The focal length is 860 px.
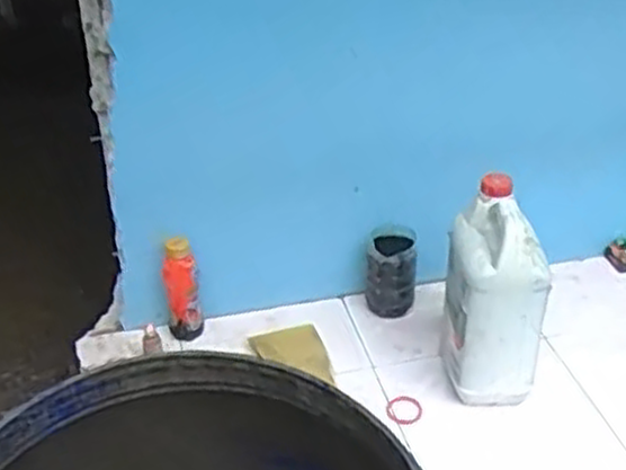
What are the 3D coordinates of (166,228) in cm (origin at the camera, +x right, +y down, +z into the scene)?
(-27.3, -1.2, 157.9)

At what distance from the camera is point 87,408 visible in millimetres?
831

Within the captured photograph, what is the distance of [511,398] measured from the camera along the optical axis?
1.399m

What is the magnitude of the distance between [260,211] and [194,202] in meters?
0.144

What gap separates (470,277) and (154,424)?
55.3cm

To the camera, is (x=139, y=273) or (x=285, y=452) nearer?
(x=285, y=452)

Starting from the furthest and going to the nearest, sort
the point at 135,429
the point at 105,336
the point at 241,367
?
the point at 105,336 > the point at 135,429 > the point at 241,367

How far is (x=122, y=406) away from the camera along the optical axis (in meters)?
0.886

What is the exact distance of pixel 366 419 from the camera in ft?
2.498

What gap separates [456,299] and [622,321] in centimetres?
39.3

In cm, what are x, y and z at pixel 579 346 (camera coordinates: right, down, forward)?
(46.1, 19.3, 152.5)

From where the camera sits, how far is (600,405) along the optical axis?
1407 mm

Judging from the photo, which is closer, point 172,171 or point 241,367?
point 241,367

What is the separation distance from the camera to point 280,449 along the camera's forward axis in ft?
3.148

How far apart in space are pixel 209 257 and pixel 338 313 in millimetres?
276

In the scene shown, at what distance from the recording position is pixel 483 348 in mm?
1308

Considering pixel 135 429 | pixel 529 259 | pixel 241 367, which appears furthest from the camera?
pixel 529 259

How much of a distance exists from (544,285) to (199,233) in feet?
2.224

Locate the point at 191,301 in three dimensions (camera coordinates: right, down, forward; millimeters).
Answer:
(-215, 118, 1515)

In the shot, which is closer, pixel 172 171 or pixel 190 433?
pixel 190 433

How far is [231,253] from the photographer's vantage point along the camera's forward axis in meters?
1.689

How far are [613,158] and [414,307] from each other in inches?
19.64

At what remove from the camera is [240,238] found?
1.679 m
